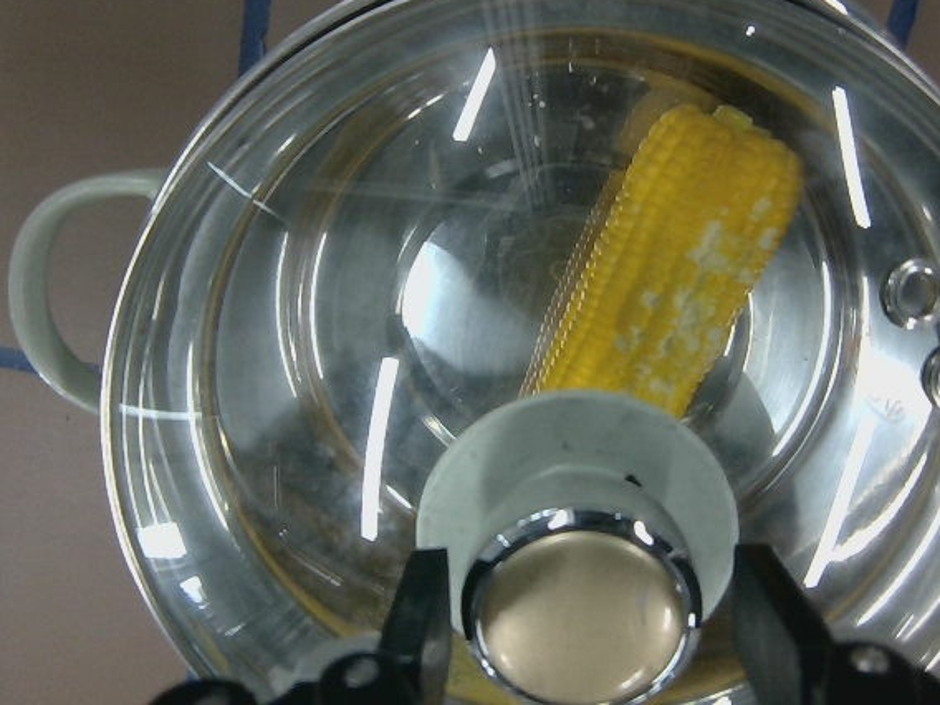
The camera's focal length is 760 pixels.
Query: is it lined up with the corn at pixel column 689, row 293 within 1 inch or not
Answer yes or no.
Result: no
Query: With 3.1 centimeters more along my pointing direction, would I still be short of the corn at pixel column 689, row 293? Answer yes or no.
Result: yes
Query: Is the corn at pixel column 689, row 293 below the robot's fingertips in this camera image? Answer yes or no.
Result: no
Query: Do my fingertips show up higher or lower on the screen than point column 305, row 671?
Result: higher
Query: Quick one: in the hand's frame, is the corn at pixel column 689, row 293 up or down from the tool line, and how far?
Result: up 5.7 centimeters
